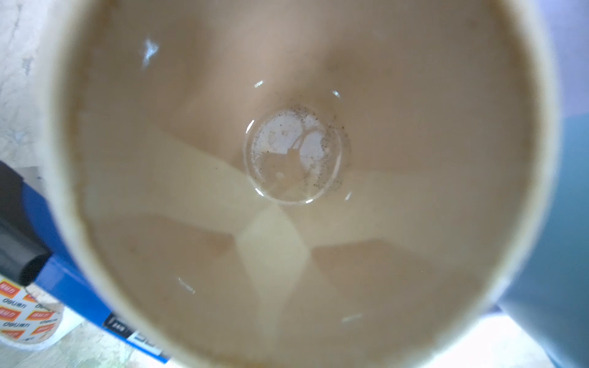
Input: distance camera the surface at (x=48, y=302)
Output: 16.3 centimeters.
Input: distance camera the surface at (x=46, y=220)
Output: 10.7 centimeters.
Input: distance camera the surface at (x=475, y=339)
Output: 12.9 centimeters.
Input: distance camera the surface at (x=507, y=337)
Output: 12.7 centimeters.
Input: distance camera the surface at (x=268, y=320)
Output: 6.6 centimeters.
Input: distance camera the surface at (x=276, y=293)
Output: 7.6 centimeters.
